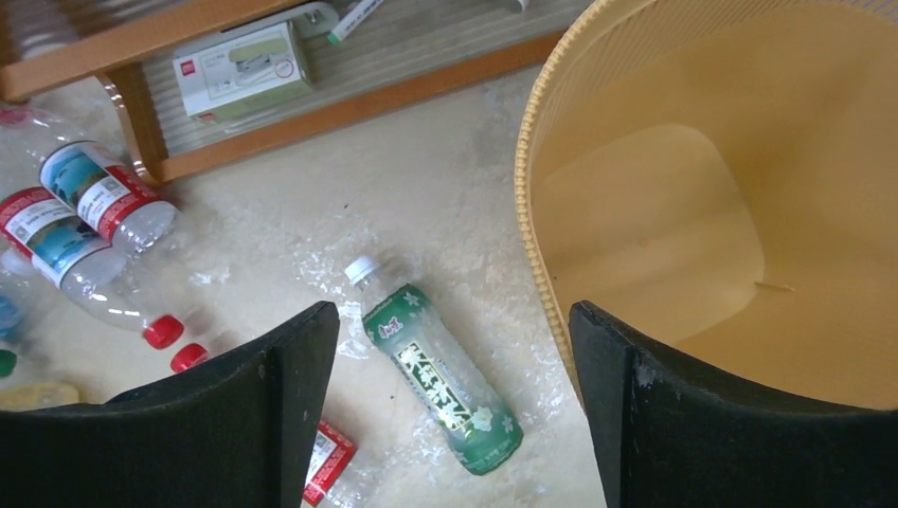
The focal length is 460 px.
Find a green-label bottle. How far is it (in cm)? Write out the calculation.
Pixel: (407, 330)
Edge pixels: (357, 259), (503, 461)
Apparent span = sqrt((503 - 357)^2 + (461 - 259)^2) = 249 px
Actual span: about 22.1 cm
Depth = focal length * actual span / apparent span = 460 * 22.1 / 249 = 40.8 cm
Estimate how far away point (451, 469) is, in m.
0.458
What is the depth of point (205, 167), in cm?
44.0
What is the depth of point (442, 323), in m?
0.418
